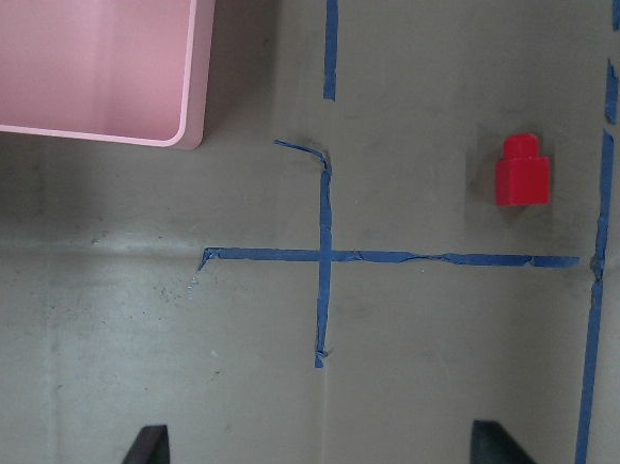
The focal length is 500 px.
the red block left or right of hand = Right.
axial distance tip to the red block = 0.25 m.
